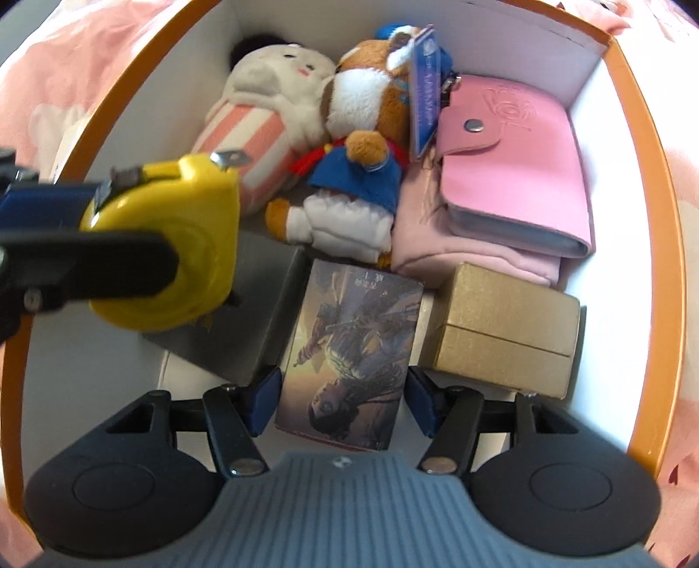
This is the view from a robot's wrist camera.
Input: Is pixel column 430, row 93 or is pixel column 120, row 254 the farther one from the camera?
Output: pixel column 430, row 93
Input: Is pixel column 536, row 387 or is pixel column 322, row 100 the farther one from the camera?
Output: pixel column 322, row 100
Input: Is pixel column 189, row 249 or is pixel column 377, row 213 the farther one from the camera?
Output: pixel column 377, row 213
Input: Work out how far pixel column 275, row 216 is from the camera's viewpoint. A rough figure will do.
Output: 153 mm
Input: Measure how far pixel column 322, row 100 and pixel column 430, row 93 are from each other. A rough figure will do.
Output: 51 mm
